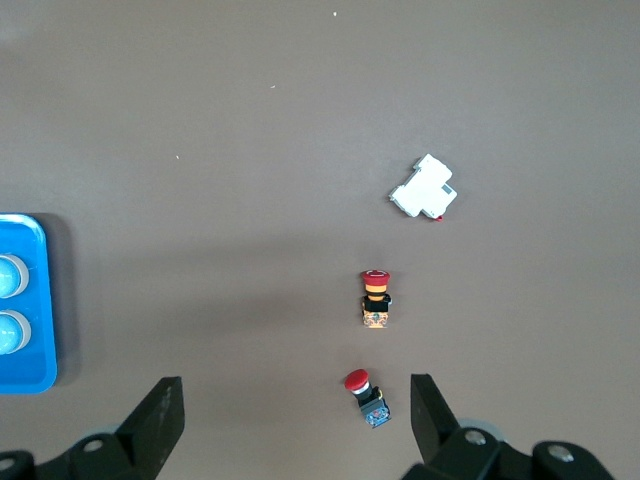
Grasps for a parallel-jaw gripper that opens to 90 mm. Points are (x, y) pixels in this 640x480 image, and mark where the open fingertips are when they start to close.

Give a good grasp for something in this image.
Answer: [[352, 404], [385, 385]]

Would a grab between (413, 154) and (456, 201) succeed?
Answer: Yes

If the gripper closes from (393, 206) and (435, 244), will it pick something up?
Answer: No

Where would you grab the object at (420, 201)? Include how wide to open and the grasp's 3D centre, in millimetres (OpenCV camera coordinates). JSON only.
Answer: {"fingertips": [[401, 172], [447, 212]], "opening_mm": 86, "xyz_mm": [142, -68, 538]}

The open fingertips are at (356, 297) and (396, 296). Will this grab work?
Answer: Yes

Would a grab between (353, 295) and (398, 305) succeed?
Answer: Yes

